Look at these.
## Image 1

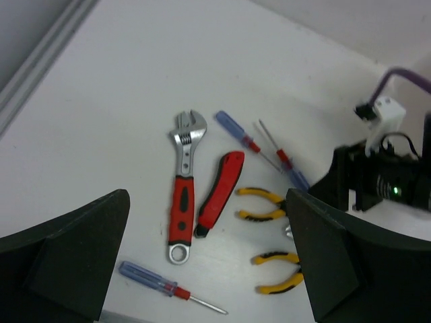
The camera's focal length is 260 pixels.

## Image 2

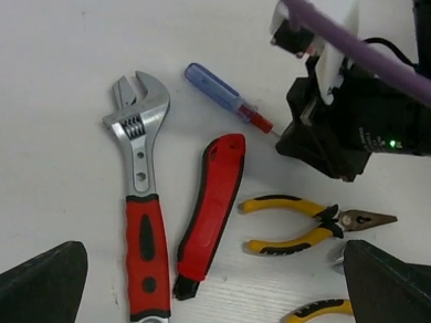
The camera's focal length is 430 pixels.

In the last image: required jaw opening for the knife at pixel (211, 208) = 0.03 m
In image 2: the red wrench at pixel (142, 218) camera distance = 0.37 m
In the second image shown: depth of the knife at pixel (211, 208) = 0.38 m
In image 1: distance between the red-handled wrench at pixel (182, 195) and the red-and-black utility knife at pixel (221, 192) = 0.06 m
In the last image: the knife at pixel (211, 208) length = 0.16 m
